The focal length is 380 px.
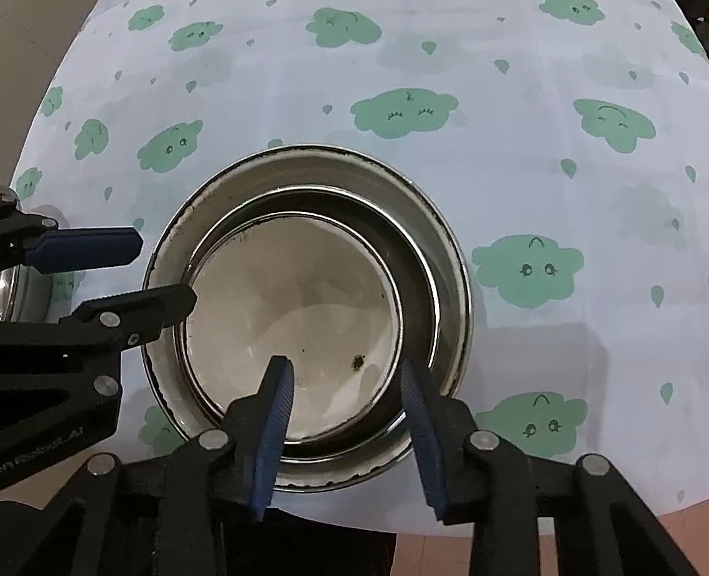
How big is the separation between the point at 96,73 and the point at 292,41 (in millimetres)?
264

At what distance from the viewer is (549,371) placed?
0.196 m

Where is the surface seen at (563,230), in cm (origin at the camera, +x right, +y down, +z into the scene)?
(12.9, -3.4, 20.8)

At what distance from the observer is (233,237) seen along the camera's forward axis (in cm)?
18.3

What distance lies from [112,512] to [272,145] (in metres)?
0.250

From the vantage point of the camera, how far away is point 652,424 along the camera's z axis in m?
0.175

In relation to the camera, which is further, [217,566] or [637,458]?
[637,458]

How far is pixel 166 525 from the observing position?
5.2 centimetres

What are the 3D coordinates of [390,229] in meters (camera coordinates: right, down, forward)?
(0.016, -0.025, 0.166)

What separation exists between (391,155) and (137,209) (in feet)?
0.674

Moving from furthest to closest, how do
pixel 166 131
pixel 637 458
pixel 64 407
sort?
pixel 166 131 → pixel 637 458 → pixel 64 407

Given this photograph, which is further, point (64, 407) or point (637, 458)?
point (637, 458)

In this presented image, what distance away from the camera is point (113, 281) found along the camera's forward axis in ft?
0.860

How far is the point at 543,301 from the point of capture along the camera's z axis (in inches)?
8.04

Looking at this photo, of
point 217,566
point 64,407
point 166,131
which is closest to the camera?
point 217,566

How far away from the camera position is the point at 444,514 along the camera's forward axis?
66 millimetres

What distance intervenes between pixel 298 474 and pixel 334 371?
0.067 meters

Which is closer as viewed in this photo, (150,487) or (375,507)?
(150,487)

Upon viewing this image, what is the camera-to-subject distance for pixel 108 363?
0.305 feet

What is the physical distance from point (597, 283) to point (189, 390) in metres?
0.237

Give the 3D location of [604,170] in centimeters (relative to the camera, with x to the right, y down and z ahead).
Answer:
(16.9, -7.7, 20.8)

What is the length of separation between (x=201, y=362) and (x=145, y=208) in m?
0.163

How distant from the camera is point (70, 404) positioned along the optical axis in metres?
0.070
